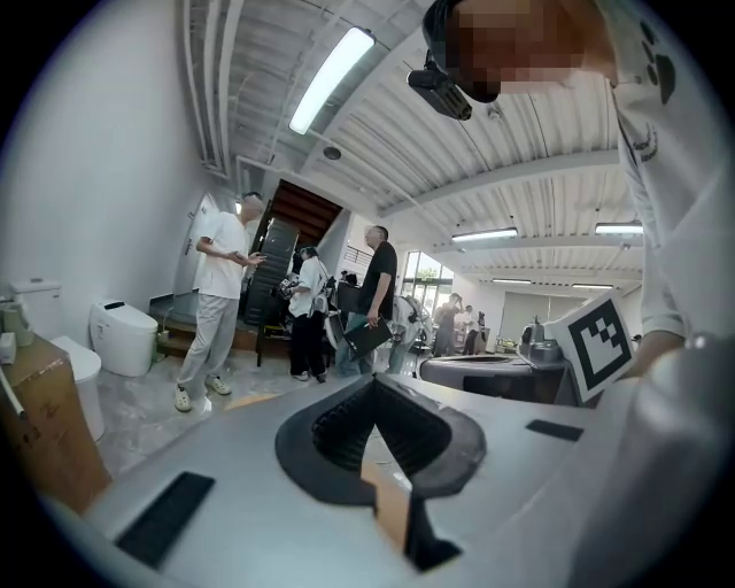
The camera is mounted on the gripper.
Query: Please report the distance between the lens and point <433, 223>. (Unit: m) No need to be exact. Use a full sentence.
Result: In camera coordinates, point <433, 223> has a depth of 3.23 meters.
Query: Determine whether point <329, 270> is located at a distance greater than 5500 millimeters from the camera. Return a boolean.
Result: false
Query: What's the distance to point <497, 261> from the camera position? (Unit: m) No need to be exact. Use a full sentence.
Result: Point <497, 261> sits 4.16 meters from the camera.
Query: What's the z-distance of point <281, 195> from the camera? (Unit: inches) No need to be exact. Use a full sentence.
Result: Point <281, 195> is at a depth of 103 inches.
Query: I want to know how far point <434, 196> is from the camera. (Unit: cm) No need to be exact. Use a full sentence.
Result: From the lens, point <434, 196> is about 224 centimeters away.
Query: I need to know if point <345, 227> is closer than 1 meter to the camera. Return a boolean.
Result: false
